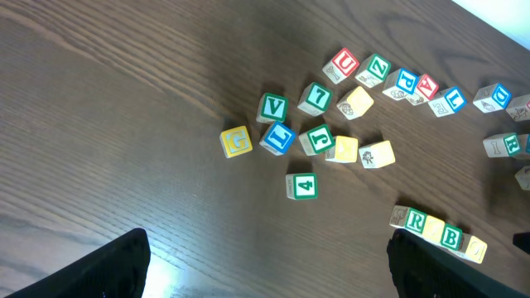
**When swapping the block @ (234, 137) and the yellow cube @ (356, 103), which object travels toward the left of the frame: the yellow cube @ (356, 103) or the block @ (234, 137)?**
The yellow cube.

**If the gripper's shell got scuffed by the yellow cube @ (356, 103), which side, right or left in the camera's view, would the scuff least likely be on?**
Left.

